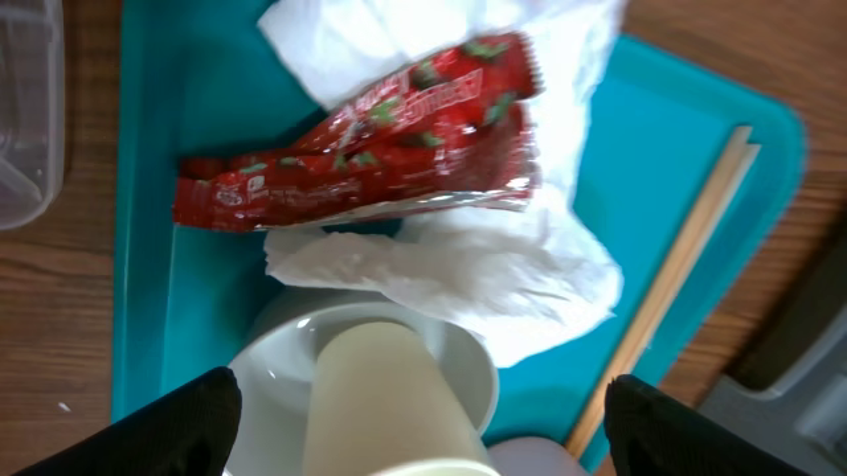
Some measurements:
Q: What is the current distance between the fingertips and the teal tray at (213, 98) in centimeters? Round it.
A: 13 centimetres
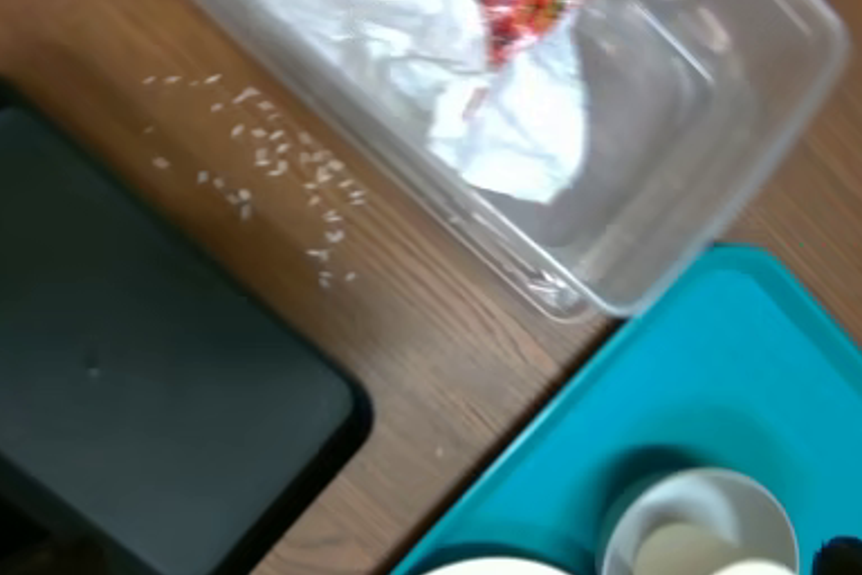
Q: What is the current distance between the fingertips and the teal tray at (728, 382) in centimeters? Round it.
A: 40 centimetres
